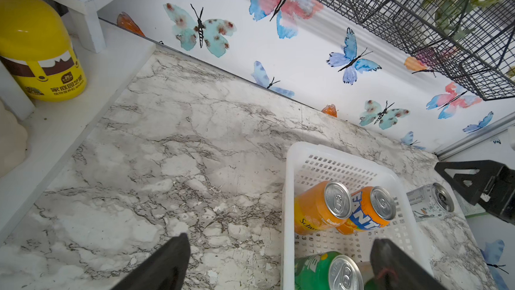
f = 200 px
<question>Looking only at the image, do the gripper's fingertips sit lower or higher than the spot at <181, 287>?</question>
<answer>higher</answer>
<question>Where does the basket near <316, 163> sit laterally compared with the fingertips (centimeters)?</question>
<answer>right 7.0 cm</answer>
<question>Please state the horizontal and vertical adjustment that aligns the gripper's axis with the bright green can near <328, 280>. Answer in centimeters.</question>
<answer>right 5.7 cm, then down 15.7 cm</answer>
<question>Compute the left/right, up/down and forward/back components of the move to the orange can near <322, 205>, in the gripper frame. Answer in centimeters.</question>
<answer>right 6.2 cm, then down 12.4 cm, then forward 14.7 cm</answer>
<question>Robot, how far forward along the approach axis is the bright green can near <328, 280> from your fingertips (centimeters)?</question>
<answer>approx. 7.2 cm</answer>
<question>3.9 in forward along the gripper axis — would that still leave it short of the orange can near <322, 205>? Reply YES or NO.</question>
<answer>YES</answer>
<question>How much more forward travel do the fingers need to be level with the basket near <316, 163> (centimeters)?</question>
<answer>approx. 24.5 cm</answer>
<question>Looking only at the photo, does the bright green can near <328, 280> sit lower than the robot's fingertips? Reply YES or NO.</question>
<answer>YES</answer>
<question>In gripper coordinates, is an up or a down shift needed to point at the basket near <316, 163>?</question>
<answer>down</answer>
